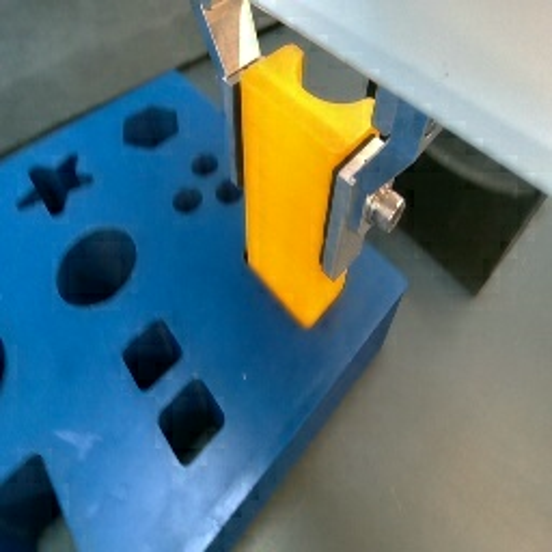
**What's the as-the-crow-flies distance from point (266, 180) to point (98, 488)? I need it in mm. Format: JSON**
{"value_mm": 116}

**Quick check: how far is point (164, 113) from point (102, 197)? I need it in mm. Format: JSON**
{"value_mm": 78}

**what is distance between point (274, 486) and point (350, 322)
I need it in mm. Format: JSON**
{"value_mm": 74}

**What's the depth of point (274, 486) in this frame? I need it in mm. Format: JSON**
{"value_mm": 173}

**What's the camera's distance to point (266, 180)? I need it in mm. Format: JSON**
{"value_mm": 138}

